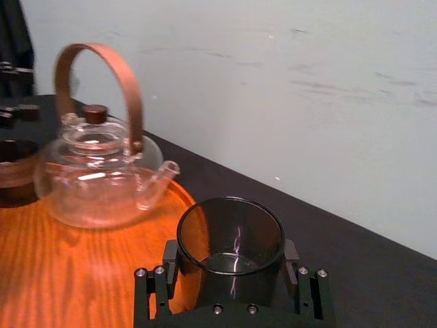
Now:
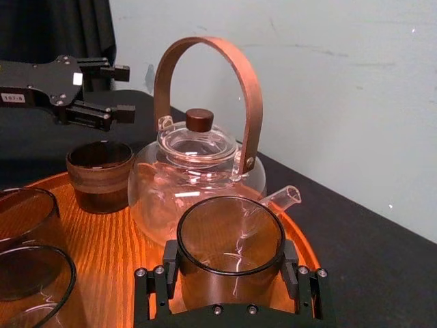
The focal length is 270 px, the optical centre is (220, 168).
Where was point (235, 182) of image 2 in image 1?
[129, 164]
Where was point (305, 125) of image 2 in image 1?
[209, 117]
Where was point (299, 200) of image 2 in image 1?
[176, 171]
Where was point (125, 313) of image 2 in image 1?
[33, 280]
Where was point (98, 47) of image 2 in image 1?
[12, 51]
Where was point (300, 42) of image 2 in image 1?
[196, 45]
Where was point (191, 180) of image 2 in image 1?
[93, 165]
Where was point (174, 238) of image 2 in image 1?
[80, 216]
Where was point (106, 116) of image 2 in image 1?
[8, 115]
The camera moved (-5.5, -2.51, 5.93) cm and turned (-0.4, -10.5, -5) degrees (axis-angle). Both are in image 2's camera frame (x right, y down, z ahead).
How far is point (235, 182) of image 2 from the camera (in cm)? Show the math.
In image 1: (129, 164)
Lens distortion: small
Without the rotation = (129, 164) rotated by (0.4, 10.5, 5) degrees = (182, 157)
Shift in x = 182 - 235 = -53 px
Pixels from centre = 182 - 220 = -38 px
Depth = (focal length * move right - pixels from centre * move ahead) / shift = (270 * (-5.5) - (-38) * 5.93) / (-53) = (-1485 - (-225.34)) / (-53) = -1259.66 / (-53) = 23.8 cm
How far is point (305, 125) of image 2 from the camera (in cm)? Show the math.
In image 1: (209, 117)
Lens distortion: small
Without the rotation = (209, 117) rotated by (0.4, 10.5, 5) degrees = (263, 116)
Shift in x = 263 - 305 = -42 px
Pixels from centre = 263 - 220 = 43 px
Depth = (focal length * move right - pixels from centre * move ahead) / shift = (270 * (-5.5) - 43 * 5.93) / (-42) = (-1485 - 254.99) / (-42) = -1739.99 / (-42) = 41.4 cm
